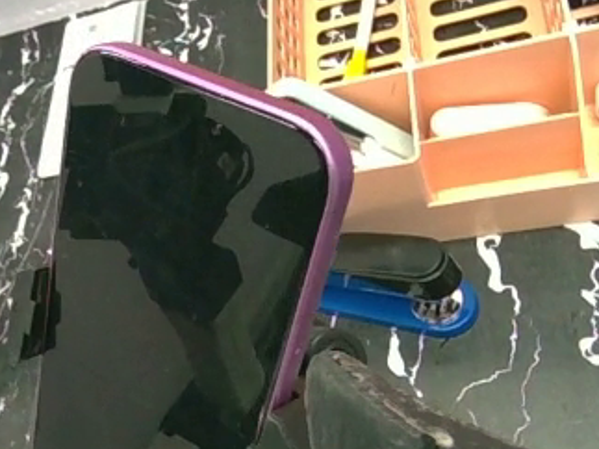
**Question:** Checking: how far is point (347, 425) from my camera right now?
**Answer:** 0.128 metres.

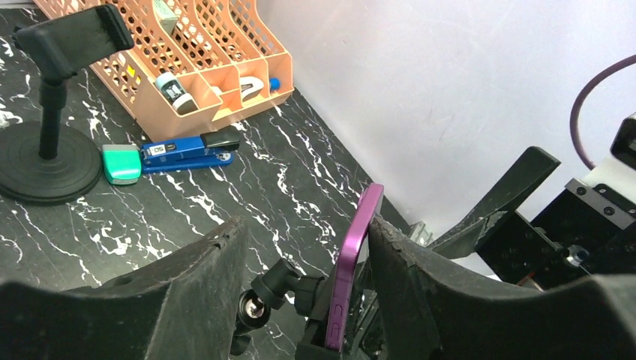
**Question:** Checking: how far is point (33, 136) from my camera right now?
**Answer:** 0.383 metres.

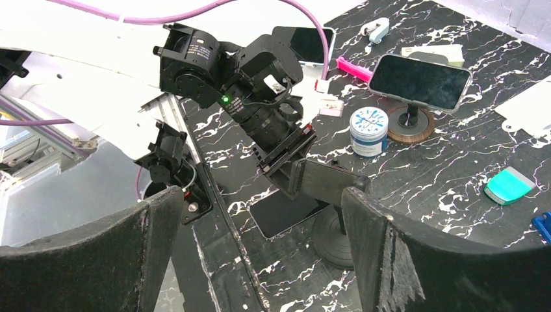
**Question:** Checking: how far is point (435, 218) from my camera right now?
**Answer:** 0.436 metres.

